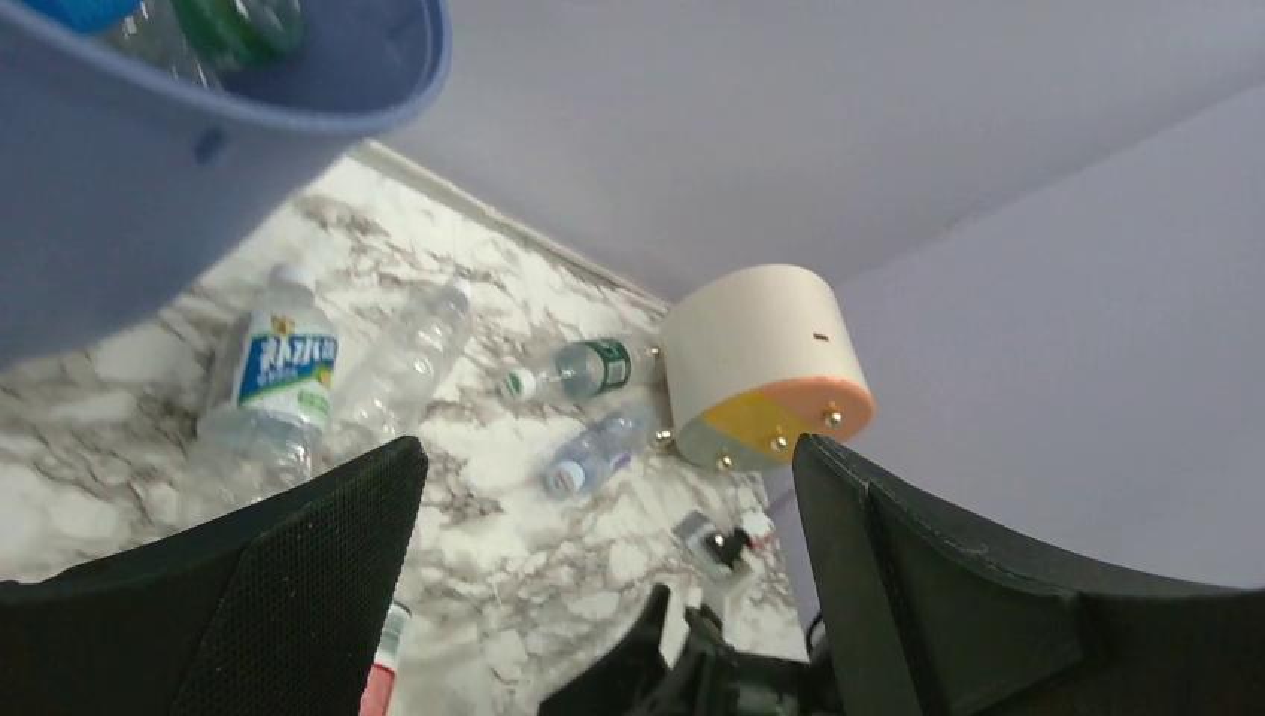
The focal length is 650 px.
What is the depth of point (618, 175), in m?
0.75
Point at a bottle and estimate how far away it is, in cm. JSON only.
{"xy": [587, 369], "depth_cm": 68.6}
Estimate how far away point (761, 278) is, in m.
0.78
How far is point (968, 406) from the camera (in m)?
0.93
